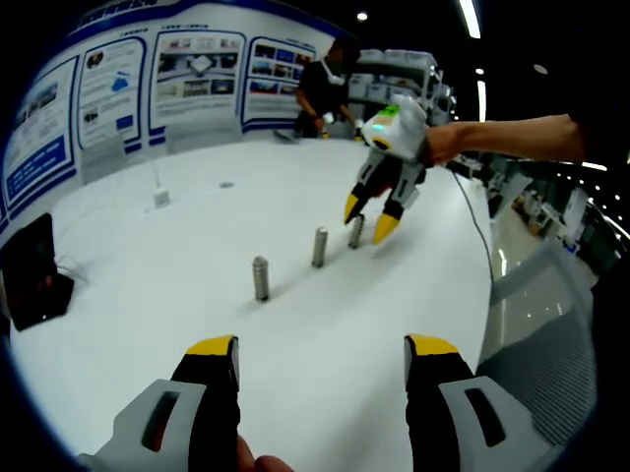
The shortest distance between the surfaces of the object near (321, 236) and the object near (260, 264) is 0.079 m.
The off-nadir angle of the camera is 56°.
